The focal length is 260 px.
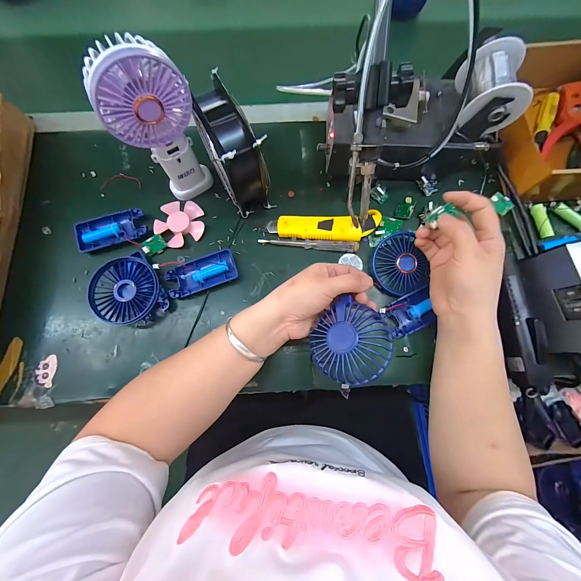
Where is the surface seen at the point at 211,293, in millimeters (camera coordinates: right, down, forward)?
(-110, 4, 360)

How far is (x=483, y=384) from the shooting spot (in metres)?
0.27

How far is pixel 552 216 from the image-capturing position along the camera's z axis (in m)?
0.38

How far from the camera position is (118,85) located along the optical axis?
0.745 ft

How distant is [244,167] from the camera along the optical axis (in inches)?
11.90

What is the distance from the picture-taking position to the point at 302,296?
0.27m

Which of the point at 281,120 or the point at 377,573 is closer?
the point at 377,573

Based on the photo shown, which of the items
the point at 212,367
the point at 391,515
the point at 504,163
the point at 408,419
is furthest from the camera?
the point at 408,419

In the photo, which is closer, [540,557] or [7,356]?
[540,557]

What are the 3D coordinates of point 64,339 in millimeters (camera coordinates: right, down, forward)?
(-296, 64, 341)

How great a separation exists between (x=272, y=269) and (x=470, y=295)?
0.23 meters

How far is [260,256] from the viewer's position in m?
0.37

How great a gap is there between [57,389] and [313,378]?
0.33m

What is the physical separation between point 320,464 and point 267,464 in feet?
0.17

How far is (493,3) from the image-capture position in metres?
0.72

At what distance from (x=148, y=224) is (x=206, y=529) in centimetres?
35.4

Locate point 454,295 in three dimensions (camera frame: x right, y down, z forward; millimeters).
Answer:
(173, 5, 276)

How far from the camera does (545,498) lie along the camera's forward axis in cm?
54.8

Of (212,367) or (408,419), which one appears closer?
(212,367)

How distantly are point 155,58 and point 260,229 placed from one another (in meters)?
0.20

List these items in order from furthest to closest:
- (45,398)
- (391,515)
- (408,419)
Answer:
(408,419) > (45,398) > (391,515)

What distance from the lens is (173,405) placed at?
0.907ft

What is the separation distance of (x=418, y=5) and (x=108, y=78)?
559mm
